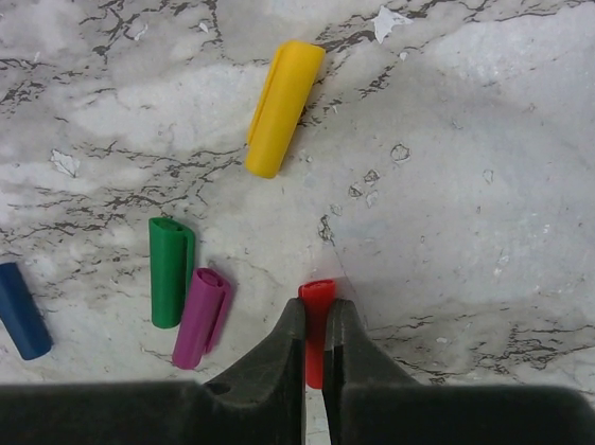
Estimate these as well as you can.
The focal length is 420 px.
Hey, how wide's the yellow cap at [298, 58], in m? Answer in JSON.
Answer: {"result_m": 0.013}
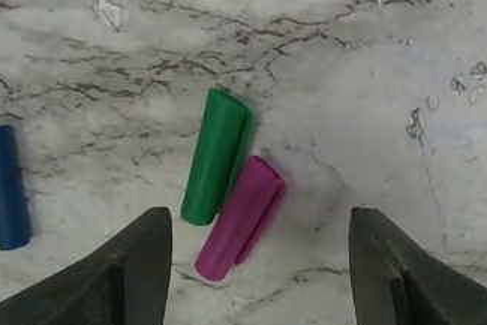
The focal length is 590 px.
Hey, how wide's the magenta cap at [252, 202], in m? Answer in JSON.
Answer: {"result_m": 0.015}
